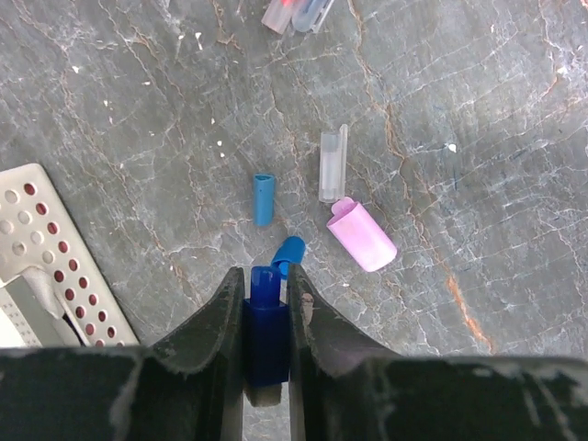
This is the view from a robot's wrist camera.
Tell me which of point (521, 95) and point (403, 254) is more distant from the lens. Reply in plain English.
Point (403, 254), I'd say.

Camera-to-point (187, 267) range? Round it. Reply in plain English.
Point (187, 267) sits about 0.28 metres away.

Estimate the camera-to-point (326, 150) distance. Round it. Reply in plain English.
I'd say 0.22 metres.

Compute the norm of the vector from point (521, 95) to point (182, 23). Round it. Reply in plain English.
About 0.18 metres, straight-line.

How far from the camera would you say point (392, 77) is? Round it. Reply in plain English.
About 0.21 metres.

